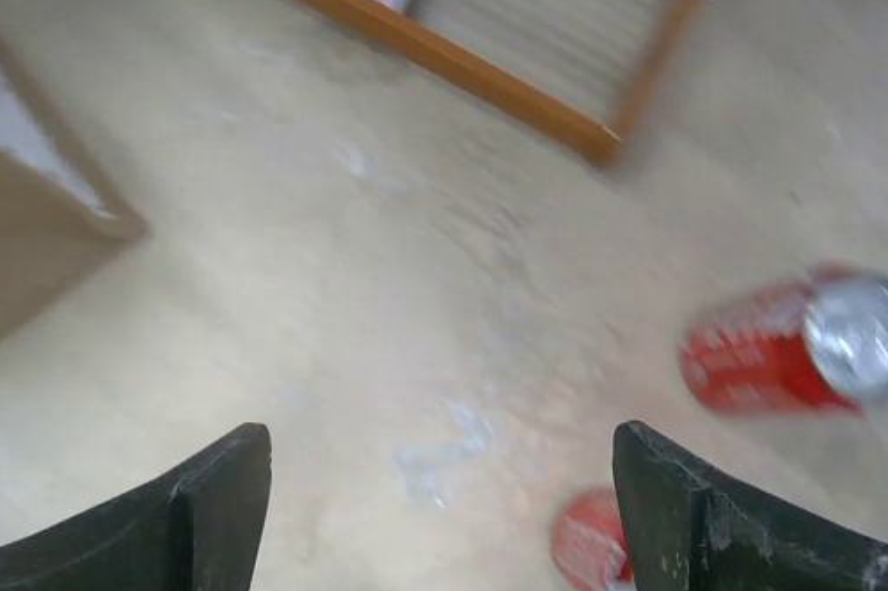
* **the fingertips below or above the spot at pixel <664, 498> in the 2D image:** Above
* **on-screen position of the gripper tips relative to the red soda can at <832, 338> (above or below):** Below
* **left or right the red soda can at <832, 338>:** Right
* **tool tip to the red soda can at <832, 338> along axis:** 9.9 centimeters
